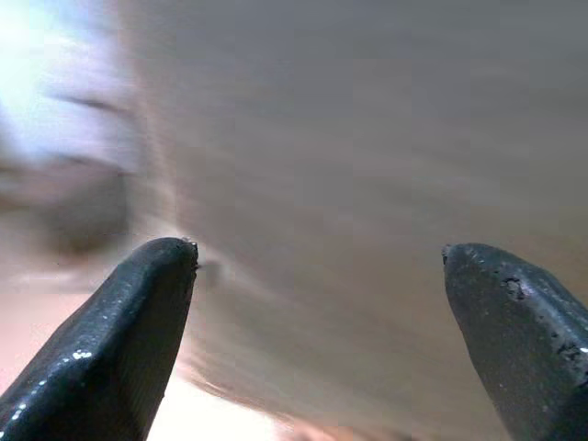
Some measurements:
So how much further back is the surface at column 177, row 333 than the surface at column 152, row 308, then (cm)? Number only.
Answer:
2.4
Find the distance between the surface at column 482, row 246 and the surface at column 474, row 349. Answer in cm. Number only.
Answer:
2.9
Estimate depth: the surface at column 488, row 288. Answer in cm. Number only.
Answer:
7.7
How far is the surface at column 474, row 349 from me, looking through this camera (cm)? Number only.
Answer:
8.3
Compute the norm of the vector from the surface at column 481, row 367 to the surface at column 177, row 333. Answer in cm. Number only.
Answer:
7.5
What's the length of the vector from the surface at column 152, row 308 to the surface at column 488, row 288 (cm)? Number only.
Answer:
7.0
depth from camera for the surface at column 482, row 246
Answer in cm. Number only.
Answer:
9.9
Tell me how far into the scene the surface at column 481, row 367 sits, measured from the camera. Answer in cm. Number only.
Answer:
8.1
